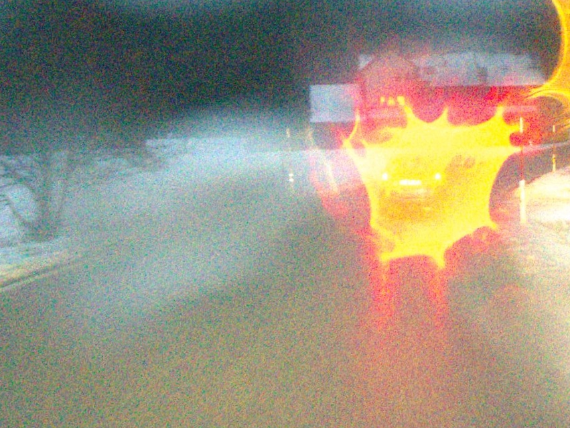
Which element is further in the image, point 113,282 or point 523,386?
point 113,282

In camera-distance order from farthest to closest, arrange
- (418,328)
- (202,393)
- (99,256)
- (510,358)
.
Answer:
(99,256), (418,328), (510,358), (202,393)

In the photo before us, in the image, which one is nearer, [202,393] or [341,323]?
[202,393]

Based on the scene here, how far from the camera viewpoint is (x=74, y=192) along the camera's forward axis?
3832cm

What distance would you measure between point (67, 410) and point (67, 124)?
29.0 metres

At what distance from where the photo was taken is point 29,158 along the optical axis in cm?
3720

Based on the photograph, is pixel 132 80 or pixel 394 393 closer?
pixel 394 393

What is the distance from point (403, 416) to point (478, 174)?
17667 millimetres

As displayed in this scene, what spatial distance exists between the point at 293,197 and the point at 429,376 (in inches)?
1123

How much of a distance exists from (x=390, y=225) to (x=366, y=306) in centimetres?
1406

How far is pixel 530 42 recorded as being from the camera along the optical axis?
23541mm

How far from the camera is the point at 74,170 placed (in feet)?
120

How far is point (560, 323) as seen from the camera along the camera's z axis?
10.8 meters

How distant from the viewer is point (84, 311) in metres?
11.4

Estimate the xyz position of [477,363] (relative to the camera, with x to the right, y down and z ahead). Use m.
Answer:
(1.49, 1.10, 8.36)

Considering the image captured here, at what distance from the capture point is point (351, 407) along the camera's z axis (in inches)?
274

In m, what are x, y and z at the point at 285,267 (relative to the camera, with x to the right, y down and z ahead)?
(0.01, 0.72, 15.43)

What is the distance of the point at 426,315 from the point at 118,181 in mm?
27056

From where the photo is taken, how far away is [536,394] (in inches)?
289

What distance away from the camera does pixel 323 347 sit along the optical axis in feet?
29.9

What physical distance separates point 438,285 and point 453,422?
6931 millimetres

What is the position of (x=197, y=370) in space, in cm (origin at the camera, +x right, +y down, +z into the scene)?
(-64, 109, 802)

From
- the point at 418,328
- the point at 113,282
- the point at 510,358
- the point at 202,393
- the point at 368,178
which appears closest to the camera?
the point at 202,393
